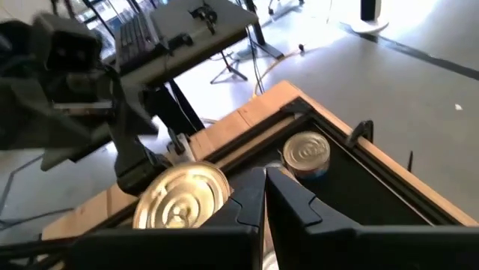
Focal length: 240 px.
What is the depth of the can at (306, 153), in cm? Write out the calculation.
Real size ≈ 9.6 cm
Opposite edges: (306, 131), (306, 179)
Apparent size = 179 - 131 = 48 px
Depth = focal length * real size / apparent size = 240 * 9.6 / 48 = 48.0 cm
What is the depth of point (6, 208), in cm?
218.7
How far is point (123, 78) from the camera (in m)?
0.722
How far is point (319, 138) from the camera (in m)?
0.475
